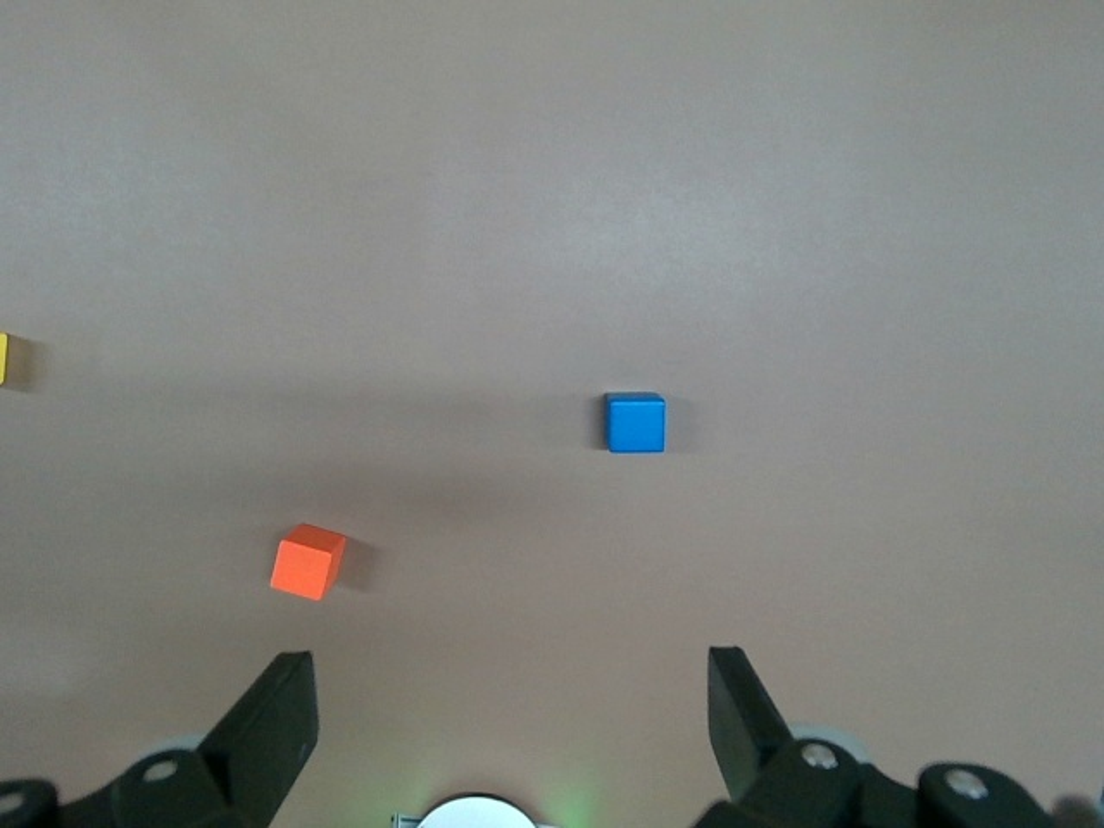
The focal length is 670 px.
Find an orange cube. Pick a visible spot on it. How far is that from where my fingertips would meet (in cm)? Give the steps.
Where the fingertips would meet: pixel (512, 659), depth ≈ 16.4 cm
Orange cube: pixel (307, 559), depth ≈ 62.1 cm
Ahead = object depth − fingertip depth = 62.1 − 16.4 = 45.7 cm
Right of the fingertips ≈ -22.1 cm
Down from the fingertips ≈ 7.4 cm
Total distance = √(ahead² + right² + down²) = √(45.7² + (-22.1)² + 7.4²) = 51.3 cm
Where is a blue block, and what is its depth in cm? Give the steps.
Position in the image: (633, 414)
Opposite edges: (635, 392), (635, 452)
Size in the image = 452 − 392 = 60 px
Real size ≈ 5.5 cm
Depth = focal length × real size / size in the image = 670 × 5.5 / 60 = 61.4 cm
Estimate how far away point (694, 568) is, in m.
0.675
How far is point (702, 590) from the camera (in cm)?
68.0
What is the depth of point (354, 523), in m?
0.665
